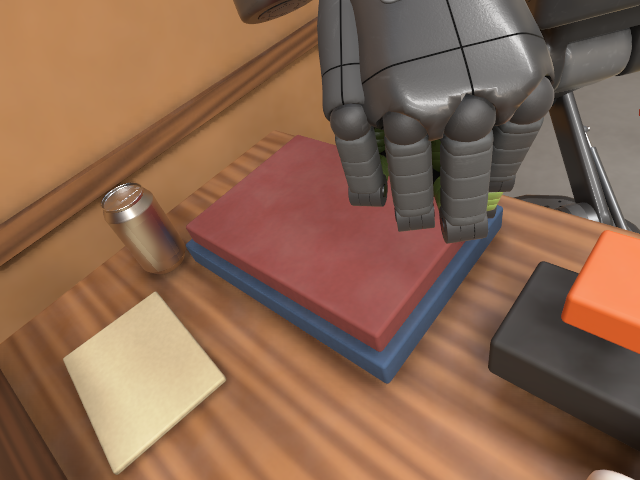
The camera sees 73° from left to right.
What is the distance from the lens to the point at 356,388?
0.41m

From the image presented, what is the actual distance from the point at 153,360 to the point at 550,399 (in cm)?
39.4

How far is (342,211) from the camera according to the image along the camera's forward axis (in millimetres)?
497

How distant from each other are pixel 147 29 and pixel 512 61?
979mm

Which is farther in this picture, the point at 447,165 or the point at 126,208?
the point at 126,208

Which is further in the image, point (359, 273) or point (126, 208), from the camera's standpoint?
point (126, 208)

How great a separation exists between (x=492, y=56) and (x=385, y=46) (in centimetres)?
3.4

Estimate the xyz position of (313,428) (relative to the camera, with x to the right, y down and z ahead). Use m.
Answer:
(-0.006, 0.174, 0.397)

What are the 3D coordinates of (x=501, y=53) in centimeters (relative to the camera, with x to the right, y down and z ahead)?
(5.7, -5.9, 13.6)

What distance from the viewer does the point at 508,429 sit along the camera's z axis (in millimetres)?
359

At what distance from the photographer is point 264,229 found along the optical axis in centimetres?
50.6

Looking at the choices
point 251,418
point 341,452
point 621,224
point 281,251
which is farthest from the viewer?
point 621,224

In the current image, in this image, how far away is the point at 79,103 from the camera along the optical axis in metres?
0.87

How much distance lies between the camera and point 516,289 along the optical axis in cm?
45.0

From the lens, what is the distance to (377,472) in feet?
1.18

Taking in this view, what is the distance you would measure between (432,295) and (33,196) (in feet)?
2.73

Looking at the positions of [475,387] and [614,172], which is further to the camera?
[614,172]

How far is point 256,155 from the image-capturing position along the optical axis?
74.8cm

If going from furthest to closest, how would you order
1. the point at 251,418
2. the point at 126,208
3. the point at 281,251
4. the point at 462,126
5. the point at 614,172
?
1. the point at 614,172
2. the point at 126,208
3. the point at 281,251
4. the point at 251,418
5. the point at 462,126

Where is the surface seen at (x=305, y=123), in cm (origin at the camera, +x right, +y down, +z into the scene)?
(-4.6, -37.4, 138.2)

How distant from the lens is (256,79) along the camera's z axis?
115.5 centimetres

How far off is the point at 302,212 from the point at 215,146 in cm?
72.6

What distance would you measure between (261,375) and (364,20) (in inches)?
14.75
